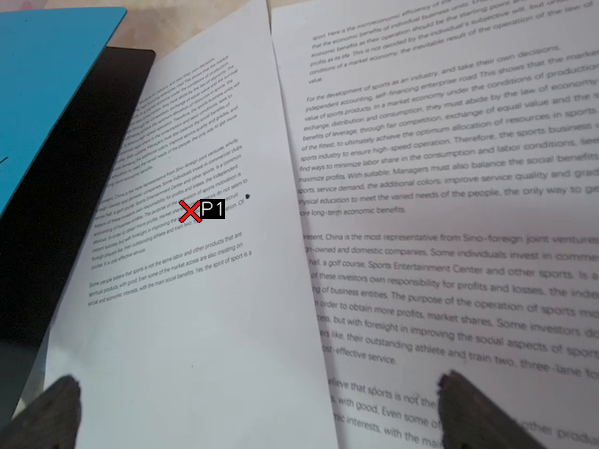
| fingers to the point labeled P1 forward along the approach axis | 0.152 m |
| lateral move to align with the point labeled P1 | 0.042 m left |
